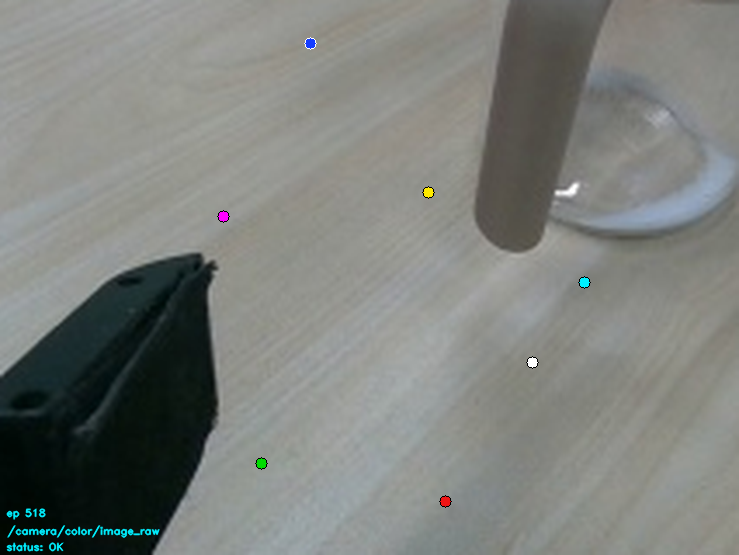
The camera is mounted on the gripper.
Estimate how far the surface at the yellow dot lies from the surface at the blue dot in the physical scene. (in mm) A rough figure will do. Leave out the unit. 84
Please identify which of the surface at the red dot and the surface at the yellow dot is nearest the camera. surface at the red dot
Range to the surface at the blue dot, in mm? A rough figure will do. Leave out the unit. 265
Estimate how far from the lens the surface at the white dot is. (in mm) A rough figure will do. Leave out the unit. 180
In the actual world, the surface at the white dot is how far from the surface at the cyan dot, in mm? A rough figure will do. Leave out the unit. 30
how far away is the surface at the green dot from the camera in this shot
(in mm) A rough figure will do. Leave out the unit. 166
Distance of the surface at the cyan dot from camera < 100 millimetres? no
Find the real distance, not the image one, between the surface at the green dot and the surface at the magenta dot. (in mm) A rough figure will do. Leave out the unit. 75
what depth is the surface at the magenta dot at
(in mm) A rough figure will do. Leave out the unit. 211
